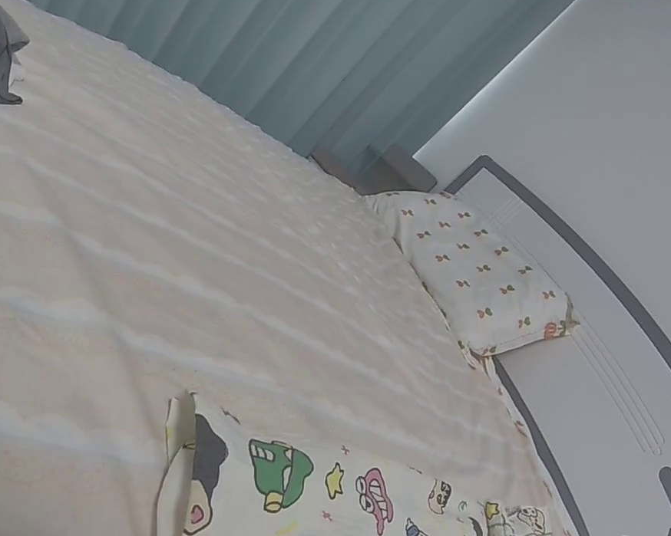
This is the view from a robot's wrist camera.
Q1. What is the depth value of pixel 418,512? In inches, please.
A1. 11.9 inches.

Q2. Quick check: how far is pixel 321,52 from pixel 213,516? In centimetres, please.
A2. 157.7 centimetres.

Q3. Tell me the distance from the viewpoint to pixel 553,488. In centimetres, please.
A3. 87.1 centimetres.

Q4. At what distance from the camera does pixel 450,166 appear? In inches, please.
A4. 67.9 inches.

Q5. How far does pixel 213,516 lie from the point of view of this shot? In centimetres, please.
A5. 13.9 centimetres.

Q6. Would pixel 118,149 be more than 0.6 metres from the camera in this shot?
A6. No.

